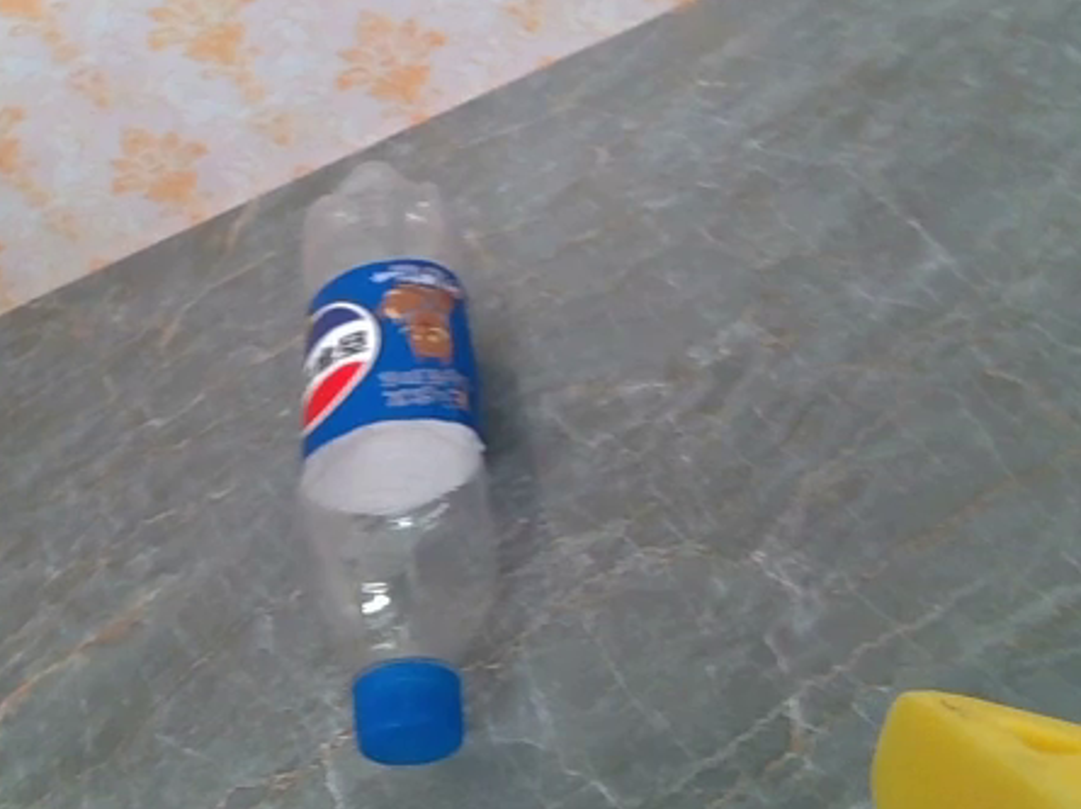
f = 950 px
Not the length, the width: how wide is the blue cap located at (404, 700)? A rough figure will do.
about 3 cm
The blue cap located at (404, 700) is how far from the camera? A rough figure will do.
about 25 cm
